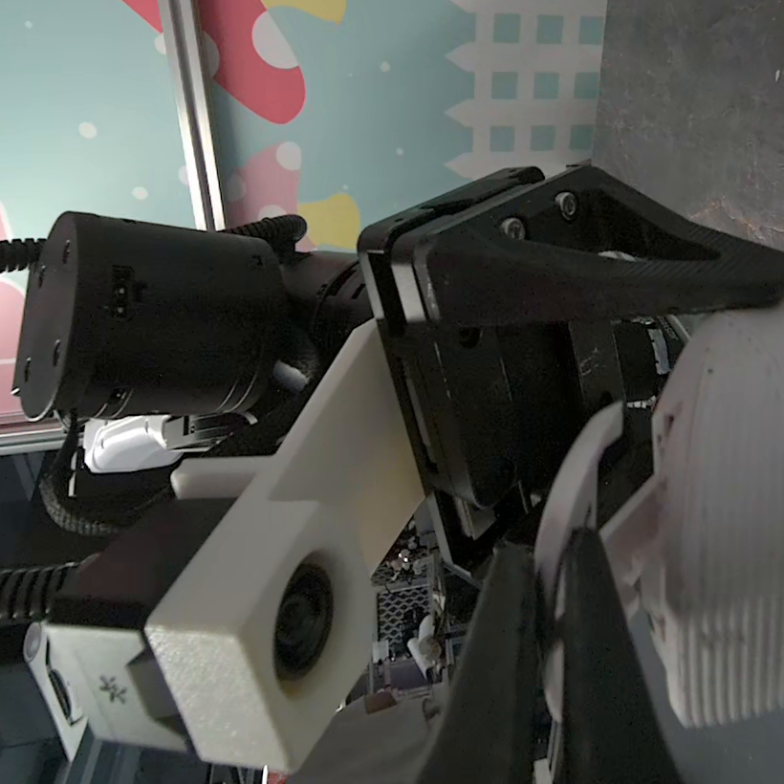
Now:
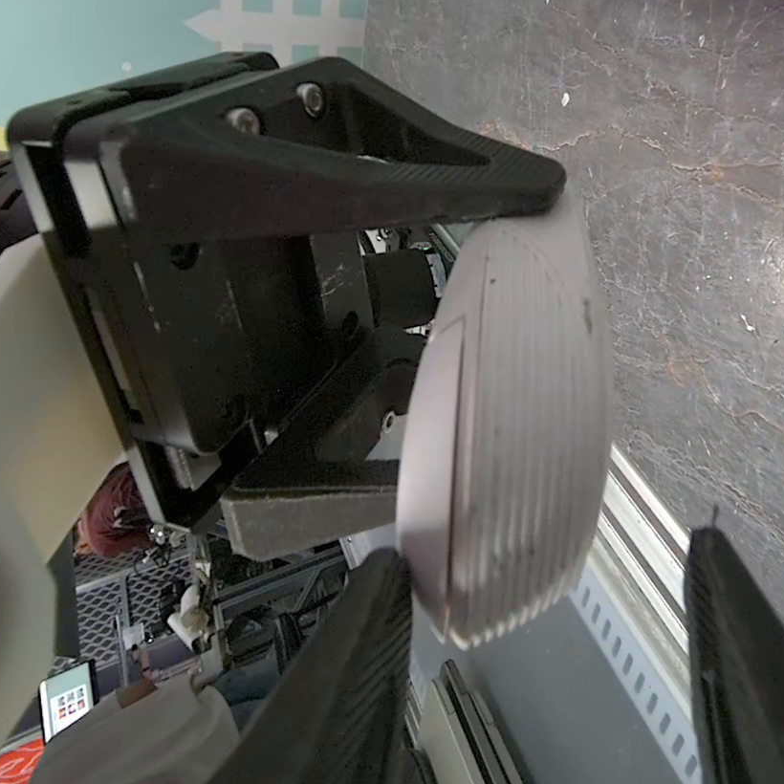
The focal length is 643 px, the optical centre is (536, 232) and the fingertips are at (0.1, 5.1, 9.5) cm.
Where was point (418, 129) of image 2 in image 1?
[656, 227]
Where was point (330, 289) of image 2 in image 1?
[586, 369]
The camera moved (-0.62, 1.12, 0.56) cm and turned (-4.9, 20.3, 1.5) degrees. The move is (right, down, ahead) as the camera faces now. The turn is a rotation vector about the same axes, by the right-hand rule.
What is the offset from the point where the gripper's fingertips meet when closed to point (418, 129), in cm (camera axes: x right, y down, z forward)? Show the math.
Same point in image 1: (656, 227)
Lens distortion: small, but non-square pixels can throw off triangulation
Estimated depth ≈ 13.9 cm
Right of the camera = (x - centre x) · depth / focal length = (418 - 536) · 13.9 / 643 = -2.6 cm
Down from the camera = (y - centre y) · depth / focal length = (129 - 232) · 13.9 / 643 = -2.2 cm
From the fingertips = (right, down, depth) - fingertips = (-2.6, -2.2, 13.9) - (0.1, 5.1, 9.5) = (-2.7, -7.3, 4.4) cm
Between the fingers? no
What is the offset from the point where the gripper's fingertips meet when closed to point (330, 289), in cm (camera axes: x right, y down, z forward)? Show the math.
Same point in image 1: (586, 369)
Lens distortion: small, but non-square pixels can throw off triangulation
Estimated depth ≈ 17.9 cm
Right of the camera = (x - centre x) · depth / focal length = (330 - 536) · 17.9 / 643 = -5.7 cm
Down from the camera = (y - centre y) · depth / focal length = (289 - 232) · 17.9 / 643 = 1.6 cm
From the fingertips = (right, down, depth) - fingertips = (-5.7, 1.6, 17.9) - (0.1, 5.1, 9.5) = (-5.8, -3.5, 8.4) cm
Between the fingers? no
